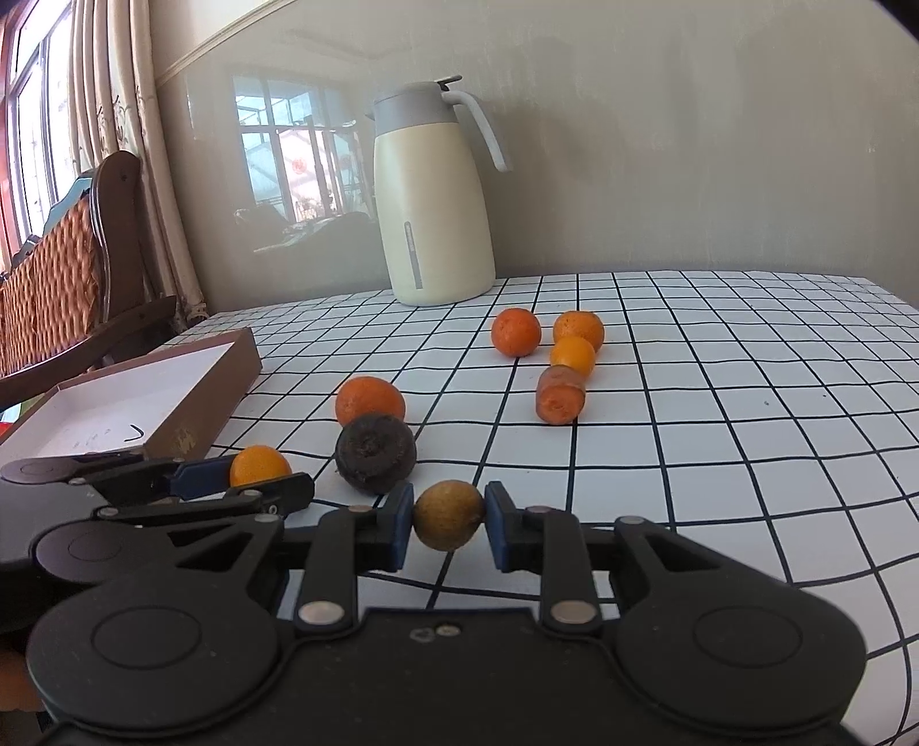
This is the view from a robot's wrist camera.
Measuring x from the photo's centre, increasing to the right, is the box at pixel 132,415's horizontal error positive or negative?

Negative

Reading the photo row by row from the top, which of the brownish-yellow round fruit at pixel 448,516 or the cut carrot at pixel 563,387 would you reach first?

The cut carrot

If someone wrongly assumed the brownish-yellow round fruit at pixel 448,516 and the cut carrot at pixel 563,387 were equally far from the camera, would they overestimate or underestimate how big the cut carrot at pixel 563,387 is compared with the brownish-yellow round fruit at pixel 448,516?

Underestimate

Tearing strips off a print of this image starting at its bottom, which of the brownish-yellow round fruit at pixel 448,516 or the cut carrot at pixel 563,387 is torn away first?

The brownish-yellow round fruit

